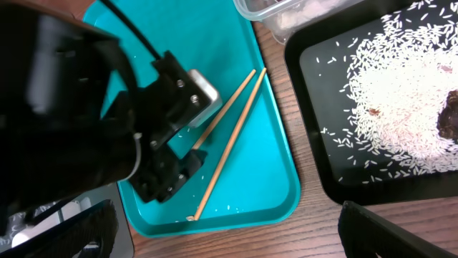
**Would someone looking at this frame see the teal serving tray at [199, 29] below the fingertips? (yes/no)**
No.

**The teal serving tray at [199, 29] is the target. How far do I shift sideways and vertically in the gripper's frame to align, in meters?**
0.042m left and 0.062m up.

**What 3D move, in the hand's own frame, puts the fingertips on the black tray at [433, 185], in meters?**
0.200m right, 0.073m down and 0.110m forward.

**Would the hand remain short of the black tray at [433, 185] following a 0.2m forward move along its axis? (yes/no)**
No.

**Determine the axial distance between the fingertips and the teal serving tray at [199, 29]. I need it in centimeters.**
About 28.7cm.

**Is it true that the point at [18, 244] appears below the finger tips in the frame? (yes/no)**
Yes.

